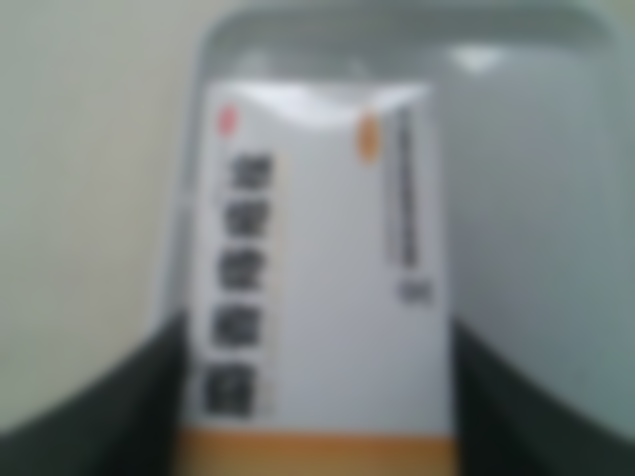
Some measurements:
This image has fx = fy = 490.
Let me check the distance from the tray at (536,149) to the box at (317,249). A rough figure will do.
142 millimetres

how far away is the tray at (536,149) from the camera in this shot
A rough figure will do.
202 millimetres

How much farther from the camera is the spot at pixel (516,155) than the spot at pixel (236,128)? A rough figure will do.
96 millimetres

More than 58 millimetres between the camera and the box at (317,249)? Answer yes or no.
yes

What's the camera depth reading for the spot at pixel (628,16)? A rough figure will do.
217 millimetres

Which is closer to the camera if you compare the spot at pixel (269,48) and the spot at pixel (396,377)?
the spot at pixel (396,377)

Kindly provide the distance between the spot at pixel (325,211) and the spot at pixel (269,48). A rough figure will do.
156 millimetres

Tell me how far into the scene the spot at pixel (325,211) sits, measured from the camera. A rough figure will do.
100 millimetres

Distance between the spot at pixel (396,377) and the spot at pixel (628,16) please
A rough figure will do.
212 millimetres

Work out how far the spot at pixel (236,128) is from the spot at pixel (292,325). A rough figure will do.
44 millimetres

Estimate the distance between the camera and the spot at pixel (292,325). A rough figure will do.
93 millimetres

